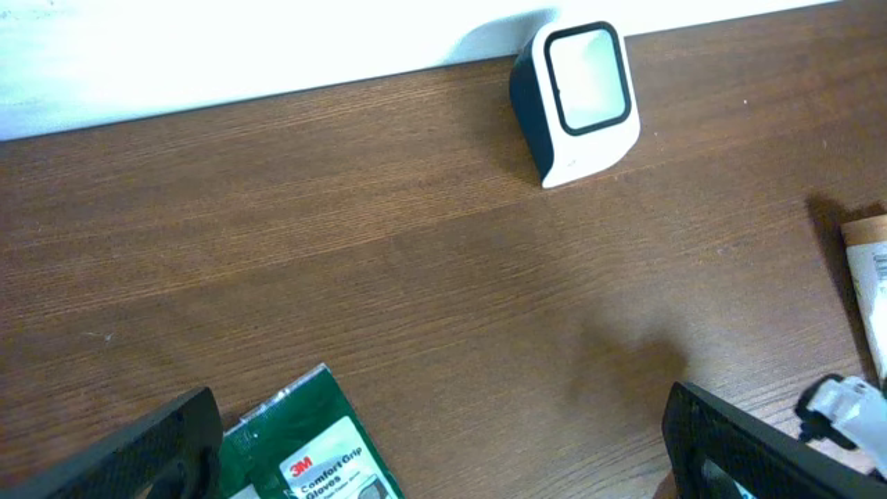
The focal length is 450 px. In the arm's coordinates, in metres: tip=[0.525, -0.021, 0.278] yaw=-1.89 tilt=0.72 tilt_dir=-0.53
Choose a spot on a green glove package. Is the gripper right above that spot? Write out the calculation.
Green glove package: at (319, 458)
Going straight down, the gripper lands at: (379, 372)
Error right in the image ≈ -0.042 m
Error up in the image ≈ -0.062 m
Image right, in the arm's axes = (cos(yaw), sin(yaw)) = (cos(-1.89), sin(-1.89)) = (-0.314, -0.949)
Image up, in the arm's axes = (-sin(yaw), cos(yaw)) = (0.949, -0.314)
Move = error right * image right + error up * image up = -0.042 * (-0.314, -0.949) + (-0.062) * (0.949, -0.314) = (-0.046, 0.059) m
Goal = tip + move = (0.525, -0.021) + (-0.046, 0.059) = (0.479, 0.038) m
Distance to move = sqrt((-0.046)^2 + 0.059^2) = 0.075 m
Lined up (within 0.02 m)? 0.075 >= 0.02, so no
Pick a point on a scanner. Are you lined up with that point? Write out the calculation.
Scanner: at (582, 96)
Going straight down, the gripper lands at: (379, 372)
Error right in the image ≈ 0.152 m
Error up in the image ≈ 0.224 m
Image right, in the arm's axes = (cos(yaw), sin(yaw)) = (cos(-1.89), sin(-1.89)) = (-0.314, -0.949)
Image up, in the arm's axes = (-sin(yaw), cos(yaw)) = (0.949, -0.314)
Move = error right * image right + error up * image up = 0.152 * (-0.314, -0.949) + 0.224 * (0.949, -0.314) = (0.165, -0.215) m
Goal = tip + move = (0.525, -0.021) + (0.165, -0.215) = (0.690, -0.236) m
Distance to move = sqrt(0.165^2 + (-0.215)^2) = 0.271 m
Lined up (within 0.02 m)? 0.271 >= 0.02, so no
